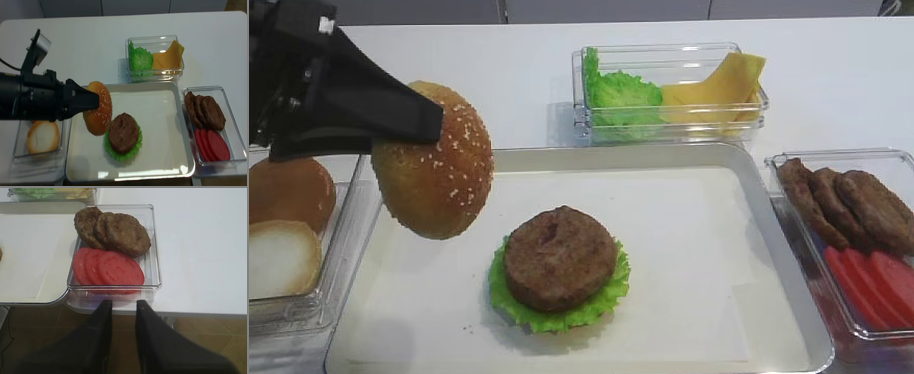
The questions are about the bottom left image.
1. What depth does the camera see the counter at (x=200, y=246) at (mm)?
Roughly 370 millimeters.
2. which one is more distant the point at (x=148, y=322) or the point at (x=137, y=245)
The point at (x=137, y=245) sits farther back.
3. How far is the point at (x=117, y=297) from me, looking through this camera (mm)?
290 millimeters, roughly.
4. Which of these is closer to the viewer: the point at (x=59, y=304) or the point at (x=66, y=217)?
Looks like the point at (x=59, y=304).
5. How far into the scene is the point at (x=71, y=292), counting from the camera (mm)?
Roughly 298 millimeters from the viewpoint.
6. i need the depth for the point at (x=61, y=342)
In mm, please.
Maybe 69 millimeters.
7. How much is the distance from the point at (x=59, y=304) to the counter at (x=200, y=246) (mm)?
Around 281 millimeters, point to point.
